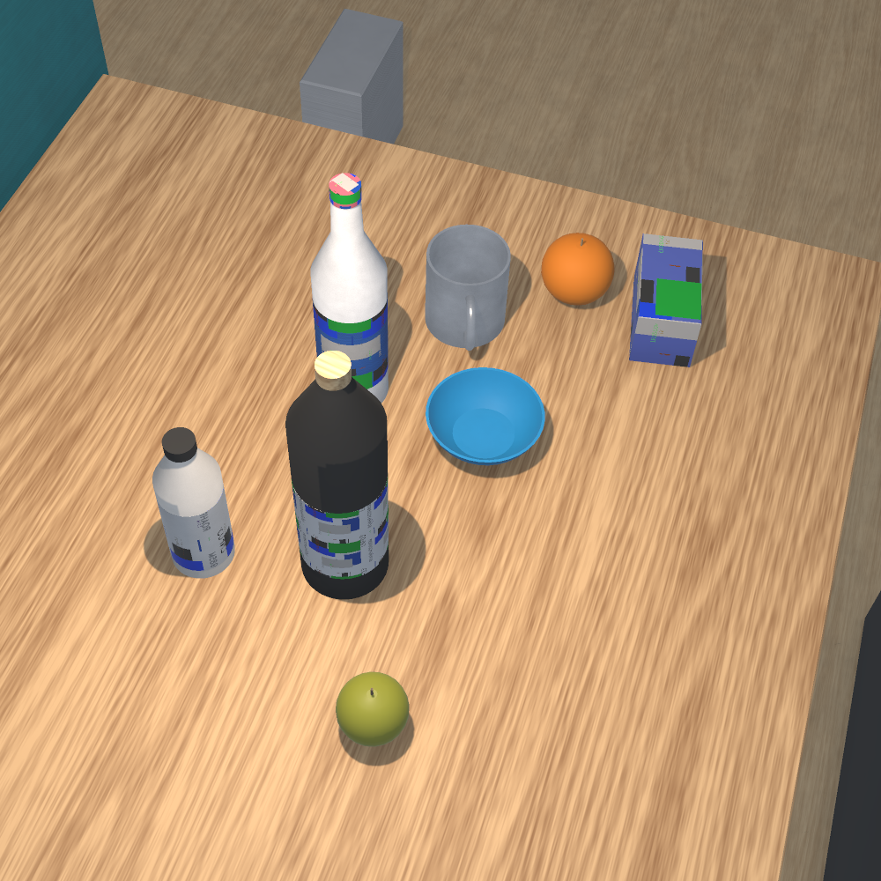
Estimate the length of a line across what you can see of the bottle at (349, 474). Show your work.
True size ≈ 8.5 cm
Opposite edges: (290, 475), (386, 474)
Size in pixels = √((386 − 290)² + (475 − 474)²) = 96 px
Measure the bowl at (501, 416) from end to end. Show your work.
True size ≈ 12.5 cm
Opposite edges: (425, 416), (544, 416)
Size in pixels = 544 − 425 = 119 px
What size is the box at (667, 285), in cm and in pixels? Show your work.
True size ≈ 14.7 cm
Opposite edges: (663, 364), (671, 237)
Size in pixels = √((671 − 663)² + (364 − 237)²) = 127 px
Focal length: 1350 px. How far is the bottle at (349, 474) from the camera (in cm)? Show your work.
Distance = focal length × true size / size in pixels = 1350 × 8.5 / 96 = 119.5 cm
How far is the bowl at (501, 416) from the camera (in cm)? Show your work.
Distance = focal length × true size / size in pixels = 1350 × 12.5 / 119 = 141.8 cm
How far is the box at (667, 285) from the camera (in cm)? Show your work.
Distance = focal length × true size / size in pixels = 1350 × 14.7 / 127 = 156.3 cm
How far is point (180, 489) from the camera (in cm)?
122.8
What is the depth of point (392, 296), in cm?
157.0
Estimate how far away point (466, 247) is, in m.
1.521
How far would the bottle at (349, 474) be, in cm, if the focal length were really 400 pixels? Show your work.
Distance = focal length × true size / size in pixels = 400 × 8.5 / 96 = 35.4 cm
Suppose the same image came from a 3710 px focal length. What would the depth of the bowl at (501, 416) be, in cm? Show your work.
Distance = focal length × true size / size in pixels = 3710 × 12.5 / 119 = 389.7 cm
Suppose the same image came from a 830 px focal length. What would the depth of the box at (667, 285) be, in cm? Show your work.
Distance = focal length × true size / size in pixels = 830 × 14.7 / 127 = 96.1 cm
